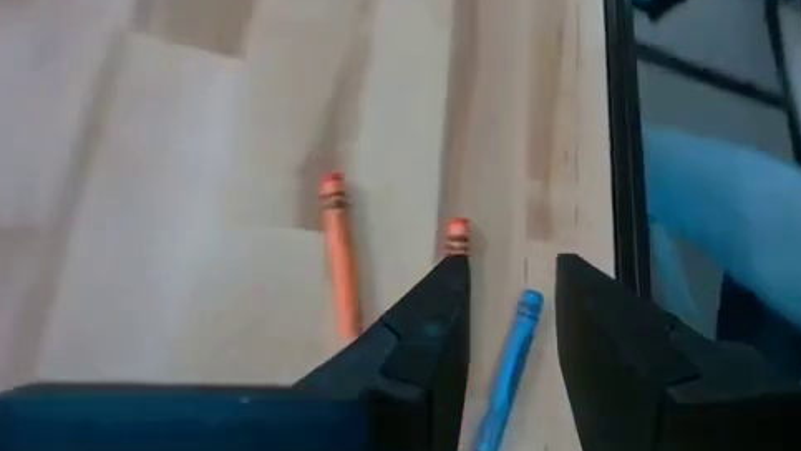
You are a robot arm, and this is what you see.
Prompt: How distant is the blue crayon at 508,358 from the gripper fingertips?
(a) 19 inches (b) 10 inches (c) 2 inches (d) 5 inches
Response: d

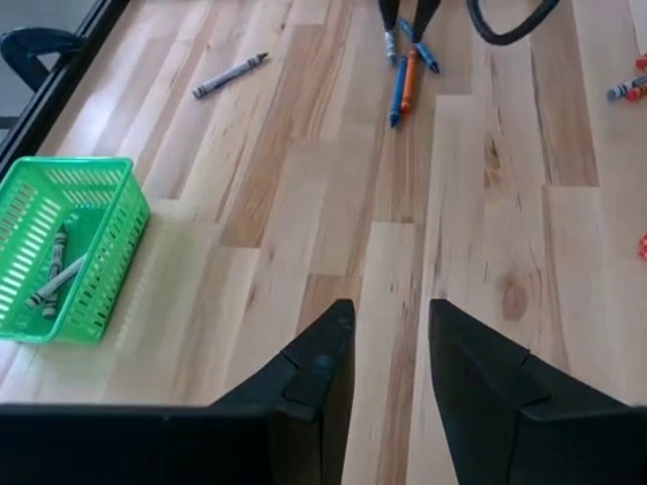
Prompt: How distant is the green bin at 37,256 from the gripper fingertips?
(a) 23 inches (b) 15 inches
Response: b

